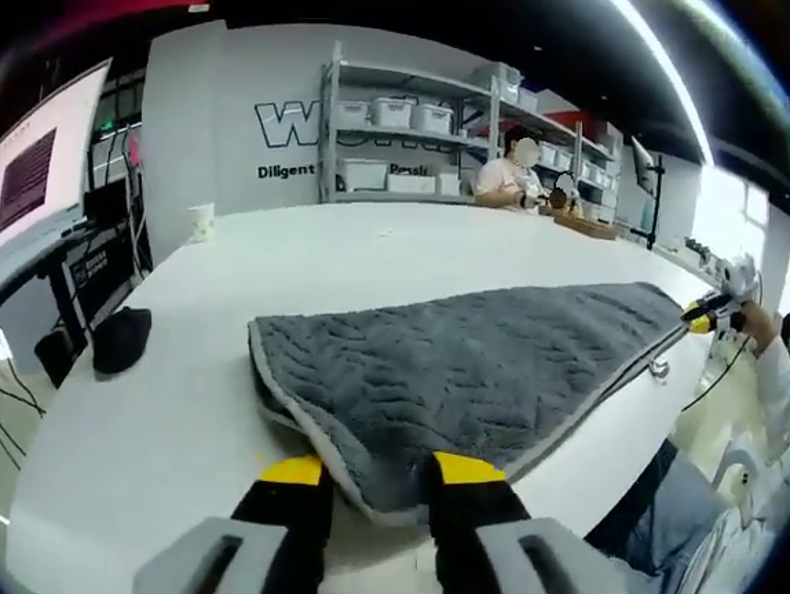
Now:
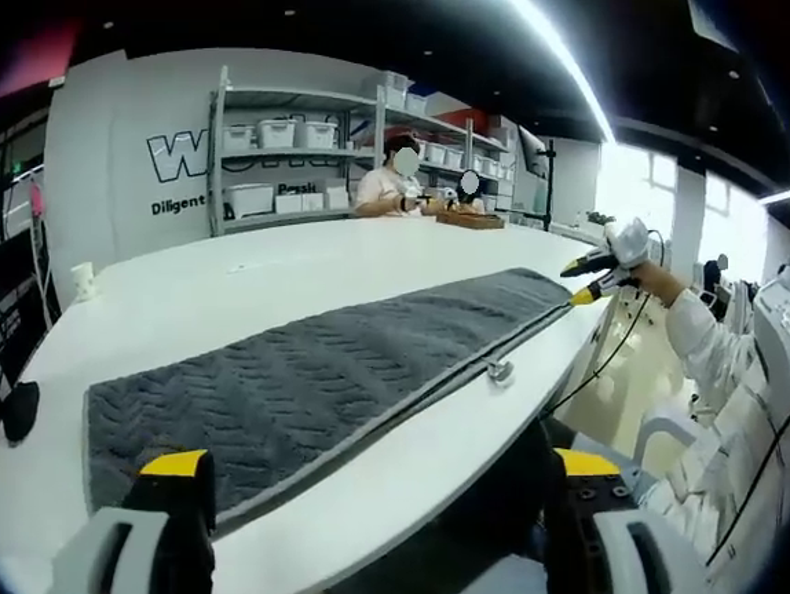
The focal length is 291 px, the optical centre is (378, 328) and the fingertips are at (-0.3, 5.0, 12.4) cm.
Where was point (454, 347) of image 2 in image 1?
[629, 341]
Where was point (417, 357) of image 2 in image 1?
[613, 342]
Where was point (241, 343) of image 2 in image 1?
[443, 301]
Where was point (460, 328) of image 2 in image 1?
[626, 325]
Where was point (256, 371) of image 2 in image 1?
[473, 331]
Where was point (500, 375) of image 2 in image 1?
[662, 372]
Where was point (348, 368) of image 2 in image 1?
[559, 343]
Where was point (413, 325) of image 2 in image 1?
[592, 315]
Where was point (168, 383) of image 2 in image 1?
[369, 331]
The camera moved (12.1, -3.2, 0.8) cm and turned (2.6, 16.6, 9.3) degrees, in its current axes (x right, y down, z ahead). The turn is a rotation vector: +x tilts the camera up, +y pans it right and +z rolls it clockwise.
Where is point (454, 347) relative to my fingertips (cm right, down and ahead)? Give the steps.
In image 1: (629, 341)
Lens distortion: too large to triangulate
Depth ≈ 29.5 cm
Right of the camera ≈ 7.9 cm
Down from the camera ≈ 2.0 cm
From the fingertips = (right, down, depth) - fingertips = (7.9, 2.0, 29.5) - (-0.3, 5.0, 12.4) = (8.2, -3.0, 17.1) cm
Between the fingers? no
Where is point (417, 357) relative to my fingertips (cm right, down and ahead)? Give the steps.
In image 1: (613, 342)
Lens distortion: too large to triangulate
Depth ≈ 27.4 cm
Right of the camera = (x - centre x) · depth / focal length = (417 - 378) · 27.4 / 291 = 3.7 cm
Down from the camera = (y - centre y) · depth / focal length = (357 - 328) · 27.4 / 291 = 2.7 cm
From the fingertips = (right, down, depth) - fingertips = (3.7, 2.7, 27.4) - (-0.3, 5.0, 12.4) = (4.0, -2.3, 15.0) cm
Between the fingers? no
